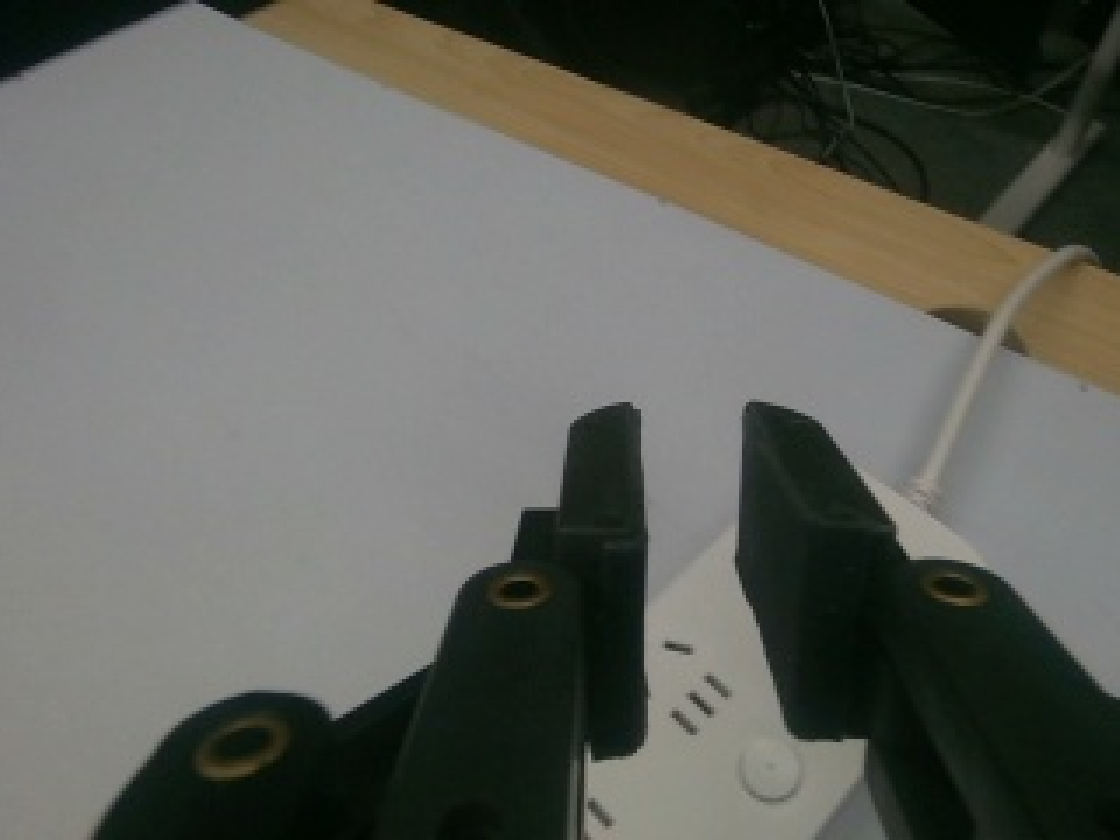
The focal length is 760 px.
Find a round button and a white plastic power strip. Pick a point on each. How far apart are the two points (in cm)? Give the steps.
Round button: at (771, 761), depth ≈ 18.0 cm
White plastic power strip: at (726, 778), depth ≈ 17.9 cm
Offset in the image plane ≈ 1.2 cm
Depth offset = 18.0 - 17.9 = 0.1 cm
Total distance = √(offset in the image plane² + depth offset²) = √(1.2² + 0.1²) = 1.2 cm
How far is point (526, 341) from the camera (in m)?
0.312
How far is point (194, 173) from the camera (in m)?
0.396
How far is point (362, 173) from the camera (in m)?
0.390
